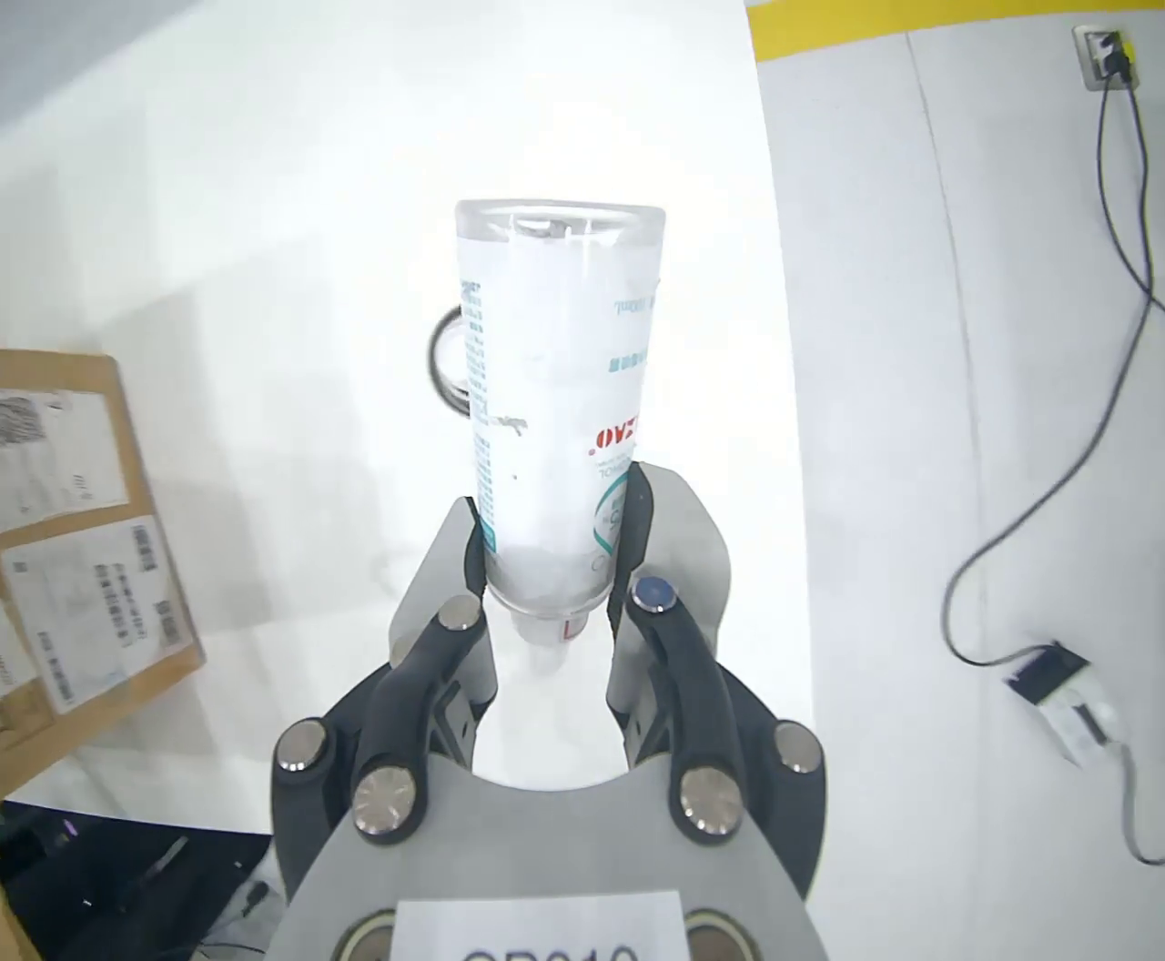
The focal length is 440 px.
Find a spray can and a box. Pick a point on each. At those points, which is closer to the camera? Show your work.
Spray can: at (560, 281), depth ≈ 7.1 cm
Box: at (95, 619), depth ≈ 25.4 cm
Compare the depths: 7.1 < 25.4
Closer to the camera: spray can
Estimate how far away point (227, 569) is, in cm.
30.2
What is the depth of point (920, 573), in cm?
74.3
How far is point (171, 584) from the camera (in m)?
0.305
